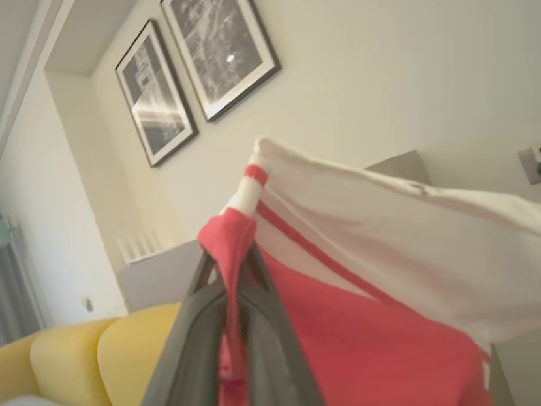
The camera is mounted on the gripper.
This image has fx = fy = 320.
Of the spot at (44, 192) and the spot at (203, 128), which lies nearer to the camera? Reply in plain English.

The spot at (203, 128) is closer.

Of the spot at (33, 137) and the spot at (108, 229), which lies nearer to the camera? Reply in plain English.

The spot at (108, 229) is closer.

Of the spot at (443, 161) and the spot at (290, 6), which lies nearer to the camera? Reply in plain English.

The spot at (443, 161) is closer.

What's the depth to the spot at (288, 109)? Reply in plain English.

1.23 m.

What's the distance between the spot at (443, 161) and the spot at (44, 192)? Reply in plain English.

Best guess: 2.35 m.

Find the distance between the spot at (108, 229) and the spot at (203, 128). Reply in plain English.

0.82 m or so.

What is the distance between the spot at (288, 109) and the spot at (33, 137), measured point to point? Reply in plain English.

1.88 m or so.

